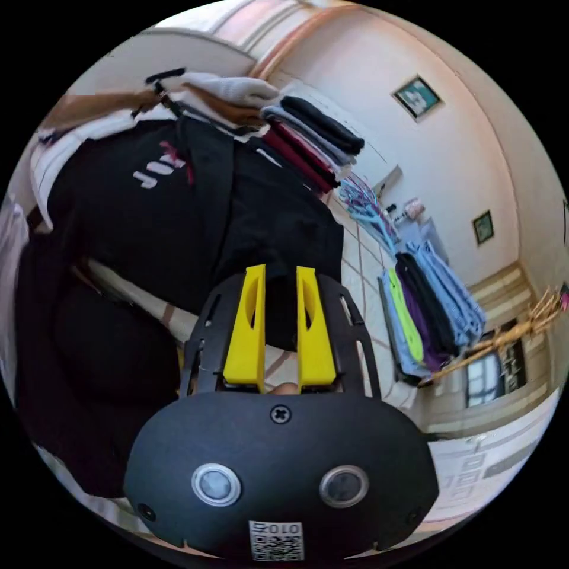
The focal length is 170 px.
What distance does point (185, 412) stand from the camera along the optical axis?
42mm

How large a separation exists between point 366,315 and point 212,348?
1.628ft

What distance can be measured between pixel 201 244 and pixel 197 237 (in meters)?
0.01

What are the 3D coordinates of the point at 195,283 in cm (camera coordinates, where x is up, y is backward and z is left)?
(1.1, -19.0, 11.2)

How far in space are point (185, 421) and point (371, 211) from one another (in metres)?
1.16

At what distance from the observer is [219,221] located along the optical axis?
0.688 ft

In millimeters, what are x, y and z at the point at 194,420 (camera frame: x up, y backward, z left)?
(-43, -41, 31)

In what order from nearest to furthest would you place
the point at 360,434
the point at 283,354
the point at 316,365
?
1. the point at 360,434
2. the point at 316,365
3. the point at 283,354

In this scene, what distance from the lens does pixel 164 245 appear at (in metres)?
0.17

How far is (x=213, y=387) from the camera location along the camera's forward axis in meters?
0.06

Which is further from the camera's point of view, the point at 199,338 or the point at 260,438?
the point at 199,338

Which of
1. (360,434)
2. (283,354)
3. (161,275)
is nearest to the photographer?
(360,434)

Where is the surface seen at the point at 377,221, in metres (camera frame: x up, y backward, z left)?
(0.443, -0.892, -0.577)

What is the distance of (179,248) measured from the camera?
0.18 metres

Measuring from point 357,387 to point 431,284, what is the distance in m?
0.65

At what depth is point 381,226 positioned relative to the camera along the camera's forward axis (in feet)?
2.96

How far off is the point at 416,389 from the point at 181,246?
0.93 meters

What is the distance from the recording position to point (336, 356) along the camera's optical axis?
68mm

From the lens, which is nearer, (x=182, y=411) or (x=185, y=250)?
(x=182, y=411)

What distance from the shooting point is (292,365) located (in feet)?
1.00

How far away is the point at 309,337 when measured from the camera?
0.248 ft
